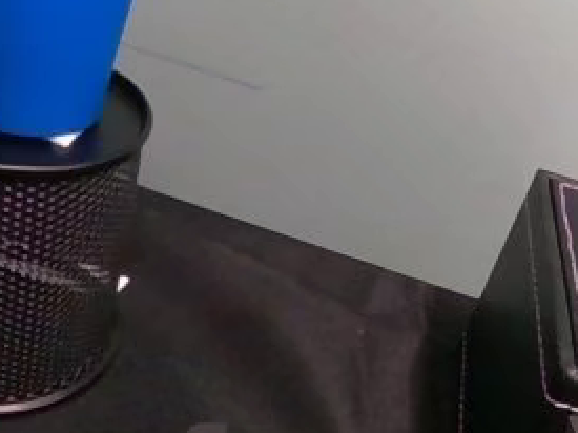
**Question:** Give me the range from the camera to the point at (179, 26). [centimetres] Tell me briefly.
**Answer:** The point at (179, 26) appears at a camera distance of 65.7 centimetres.

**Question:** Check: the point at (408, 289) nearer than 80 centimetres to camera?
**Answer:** Yes.

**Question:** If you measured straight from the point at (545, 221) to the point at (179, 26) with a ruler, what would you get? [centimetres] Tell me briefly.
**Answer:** The 3D distance between the point at (545, 221) and the point at (179, 26) comes to 43.4 centimetres.

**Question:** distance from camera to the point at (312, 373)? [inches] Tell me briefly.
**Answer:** The distance between the lens and the point at (312, 373) is 13.0 inches.

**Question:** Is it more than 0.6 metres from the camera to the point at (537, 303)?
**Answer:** No.

